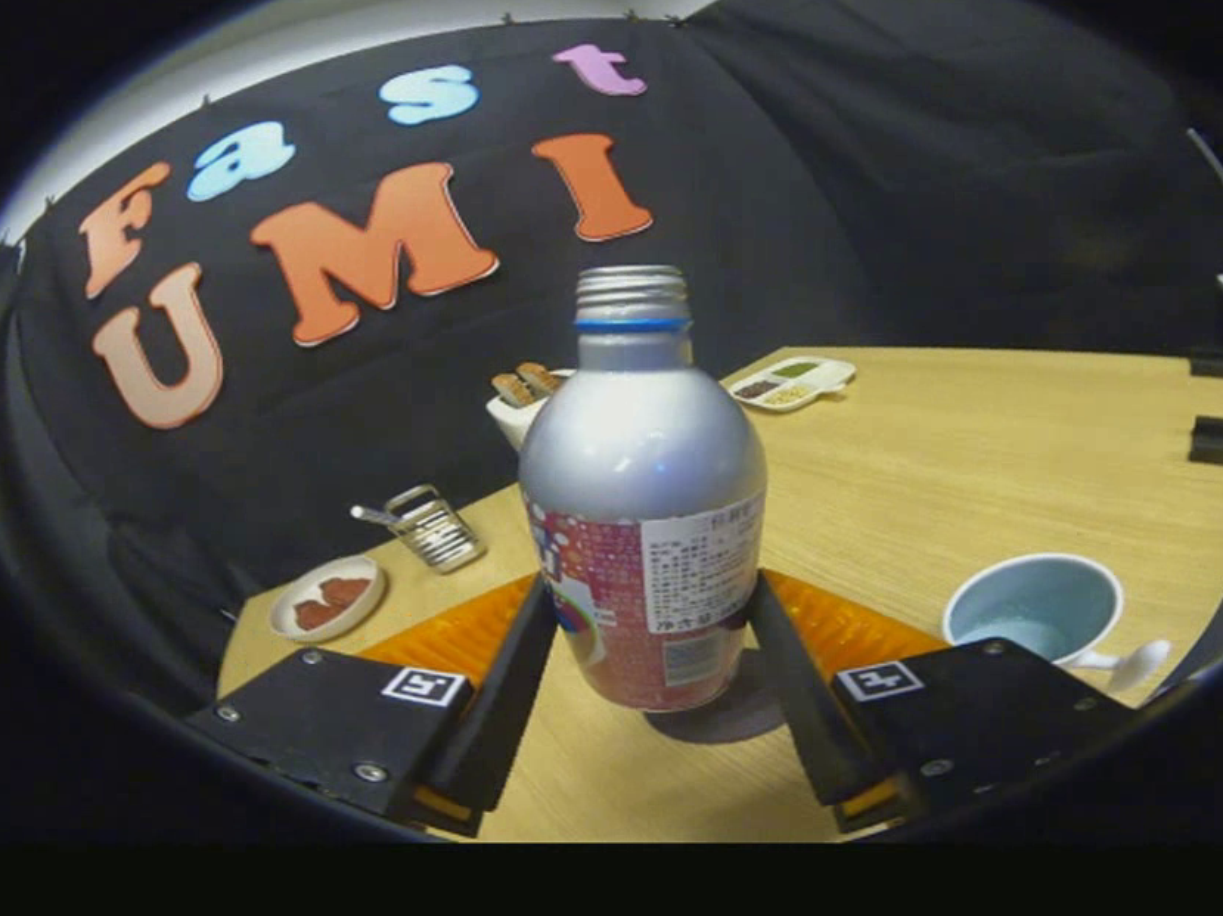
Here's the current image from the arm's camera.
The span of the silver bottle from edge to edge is 56 millimetres.
